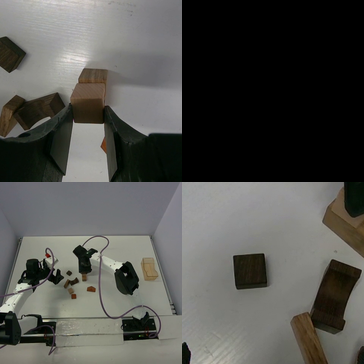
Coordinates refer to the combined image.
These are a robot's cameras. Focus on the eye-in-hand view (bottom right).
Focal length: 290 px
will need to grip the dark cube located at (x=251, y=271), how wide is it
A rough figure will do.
3cm
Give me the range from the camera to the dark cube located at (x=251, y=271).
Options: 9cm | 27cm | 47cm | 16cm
27cm
